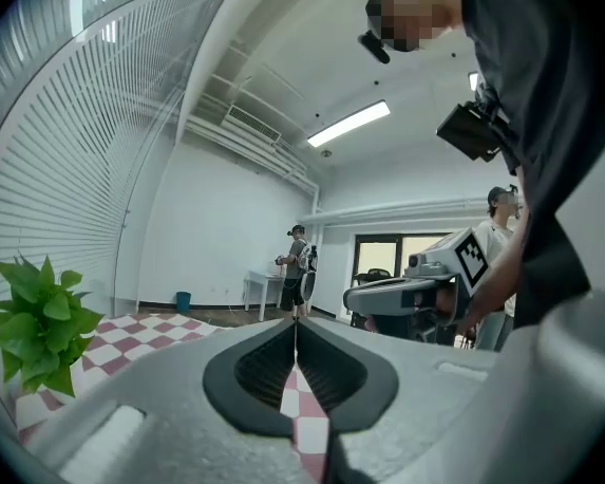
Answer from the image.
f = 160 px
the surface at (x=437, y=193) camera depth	211cm
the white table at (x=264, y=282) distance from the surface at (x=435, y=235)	295cm
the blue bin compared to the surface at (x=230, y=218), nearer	The blue bin
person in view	Yes
